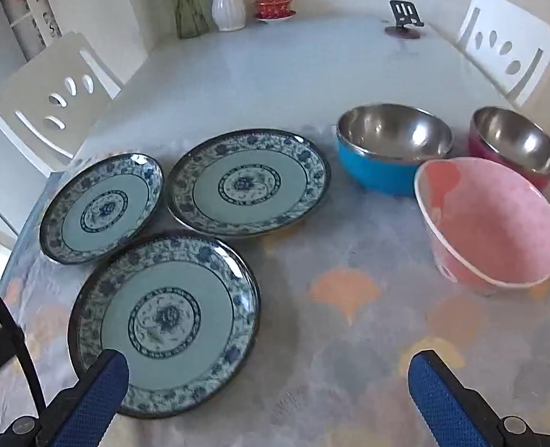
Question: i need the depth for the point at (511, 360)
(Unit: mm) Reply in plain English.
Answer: It's 199 mm away.

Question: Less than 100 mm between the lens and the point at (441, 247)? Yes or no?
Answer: no

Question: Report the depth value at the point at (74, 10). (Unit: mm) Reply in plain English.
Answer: I'd estimate 634 mm.

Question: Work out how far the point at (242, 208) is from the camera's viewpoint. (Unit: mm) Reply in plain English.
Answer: That's 329 mm.

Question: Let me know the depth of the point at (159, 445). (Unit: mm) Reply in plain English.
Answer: Looks like 190 mm.

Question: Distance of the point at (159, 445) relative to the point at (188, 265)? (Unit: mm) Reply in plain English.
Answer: About 158 mm, straight-line.

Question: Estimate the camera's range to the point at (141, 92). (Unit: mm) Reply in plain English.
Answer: Roughly 594 mm.

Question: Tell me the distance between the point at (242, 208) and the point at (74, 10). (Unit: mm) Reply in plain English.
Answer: ~813 mm

